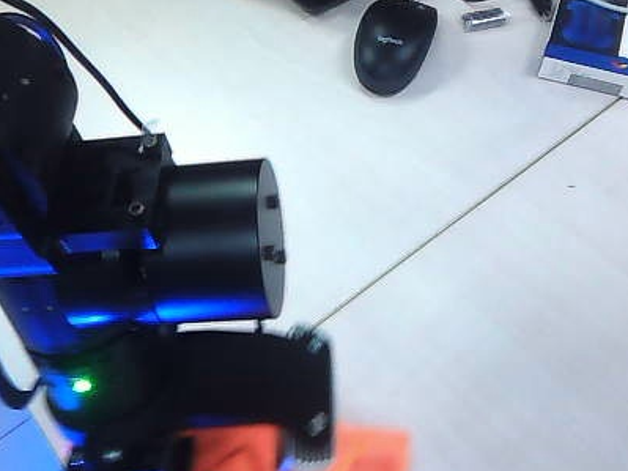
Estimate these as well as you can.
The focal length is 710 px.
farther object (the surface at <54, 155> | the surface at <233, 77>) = The surface at <233, 77>.
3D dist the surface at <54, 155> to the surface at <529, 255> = 14.0 in.
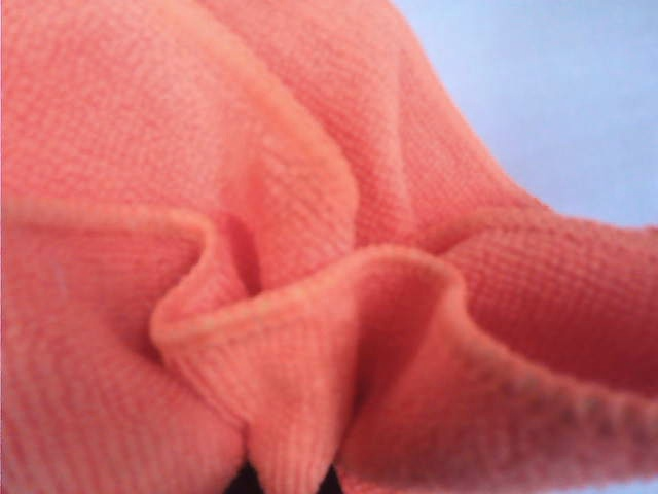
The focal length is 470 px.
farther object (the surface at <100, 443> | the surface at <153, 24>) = The surface at <153, 24>.
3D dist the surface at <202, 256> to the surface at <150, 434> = 1.2 in.
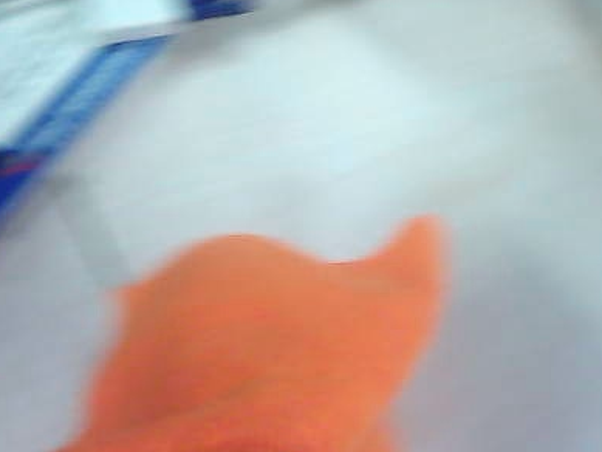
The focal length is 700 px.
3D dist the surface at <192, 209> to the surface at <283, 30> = 4.5 in.
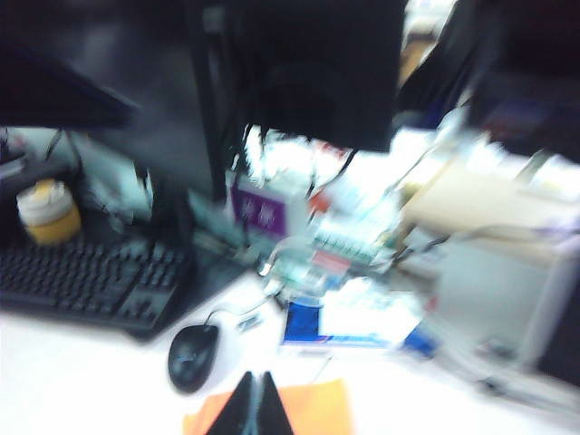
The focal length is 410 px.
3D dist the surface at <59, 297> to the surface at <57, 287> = 1.0 in.
